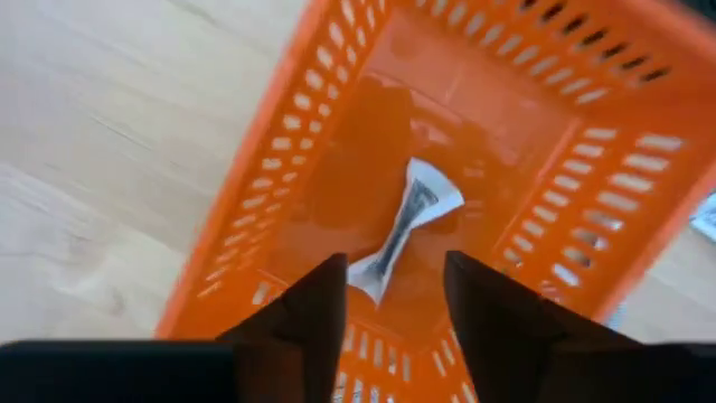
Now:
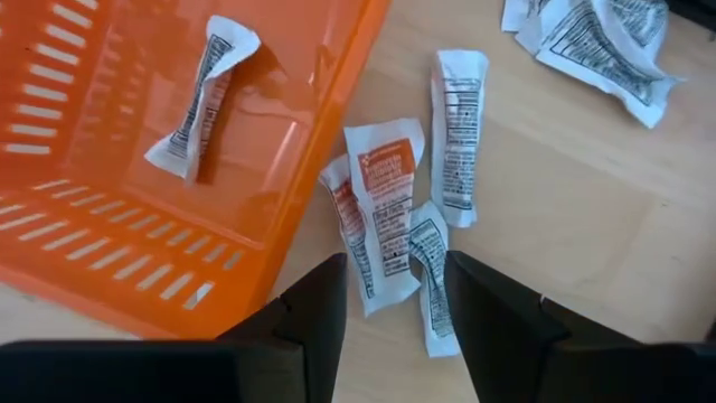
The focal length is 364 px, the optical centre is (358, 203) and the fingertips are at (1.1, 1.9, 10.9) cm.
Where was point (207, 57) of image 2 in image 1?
[410, 204]
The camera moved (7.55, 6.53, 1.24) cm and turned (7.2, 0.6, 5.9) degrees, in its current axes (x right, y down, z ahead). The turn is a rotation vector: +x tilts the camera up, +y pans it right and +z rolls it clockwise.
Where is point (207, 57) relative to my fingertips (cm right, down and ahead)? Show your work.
In image 1: (410, 204)
Lens distortion: small
With the camera's turn undone = (410, 204) rotated by (-7.2, -0.6, -5.9) degrees = (409, 245)
Parallax in x = 409 - 207 = 202 px
Pixels from centre = 409 - 358 = 51 px
Depth = (focal length * move right - pixels from centre * move ahead) / parallax = (364 * 7.55 - 51 * 1.24) / 202 = (2748.2 - 63.24) / 202 = 2684.96 / 202 = 13.3 cm
Right of the camera = (x - centre x) * depth / focal length = (207 - 358) * 13.3 / 364 = -5.5 cm
Down from the camera = (y - centre y) * depth / focal length = (57 - 203) * 13.3 / 364 = -5.3 cm
Offset = (right, down, depth) - fingertips = (-5.5, -5.3, 13.3) - (1.1, 1.9, 10.9) = (-6.6, -7.2, 2.4) cm
Between the fingers? no
